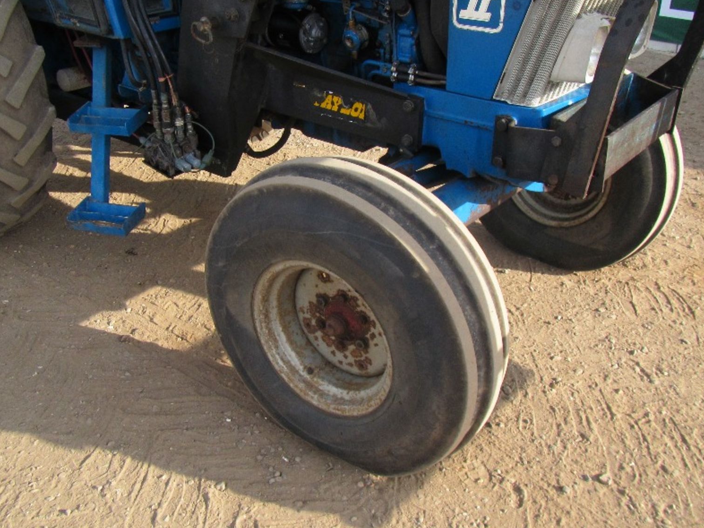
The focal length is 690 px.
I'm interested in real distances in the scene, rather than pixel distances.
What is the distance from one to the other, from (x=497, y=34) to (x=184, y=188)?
8.24 ft

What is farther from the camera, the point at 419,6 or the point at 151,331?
the point at 151,331

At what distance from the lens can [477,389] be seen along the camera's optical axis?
204 cm

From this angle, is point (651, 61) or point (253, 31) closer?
point (253, 31)

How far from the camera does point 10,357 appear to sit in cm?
293

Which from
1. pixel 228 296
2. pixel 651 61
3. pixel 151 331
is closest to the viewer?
pixel 228 296

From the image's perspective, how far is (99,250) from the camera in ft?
12.1

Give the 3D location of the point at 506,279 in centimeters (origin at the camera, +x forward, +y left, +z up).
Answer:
(357, -80, -8)

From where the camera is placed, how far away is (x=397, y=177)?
7.05ft

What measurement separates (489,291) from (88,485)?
151 centimetres

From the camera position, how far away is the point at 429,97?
2649 millimetres

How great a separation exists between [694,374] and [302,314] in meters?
1.70

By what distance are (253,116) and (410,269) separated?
139 cm

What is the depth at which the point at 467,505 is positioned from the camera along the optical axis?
2.36 meters

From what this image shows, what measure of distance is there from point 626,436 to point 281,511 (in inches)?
52.2

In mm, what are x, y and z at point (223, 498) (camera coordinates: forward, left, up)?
(2349, 437, -794)

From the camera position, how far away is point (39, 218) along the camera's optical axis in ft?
12.9

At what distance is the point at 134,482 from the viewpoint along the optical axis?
239cm

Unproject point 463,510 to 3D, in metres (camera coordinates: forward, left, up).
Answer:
(2.34, -0.37, -0.82)

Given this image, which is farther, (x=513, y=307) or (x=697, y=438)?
(x=513, y=307)

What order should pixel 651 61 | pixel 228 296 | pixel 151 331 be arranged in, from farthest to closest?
pixel 651 61 > pixel 151 331 > pixel 228 296

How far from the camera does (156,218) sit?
13.1ft

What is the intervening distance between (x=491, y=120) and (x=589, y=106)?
16.5 inches
